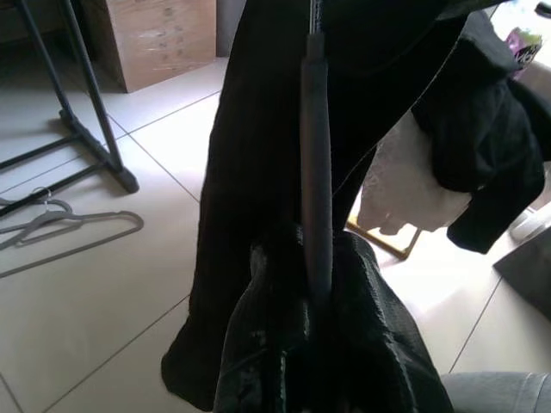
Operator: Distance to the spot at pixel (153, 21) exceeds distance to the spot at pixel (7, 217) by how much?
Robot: Approximately 24.3 cm
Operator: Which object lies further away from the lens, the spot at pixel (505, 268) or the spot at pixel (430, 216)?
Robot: The spot at pixel (505, 268)
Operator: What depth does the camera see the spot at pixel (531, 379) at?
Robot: Approximately 31.6 cm
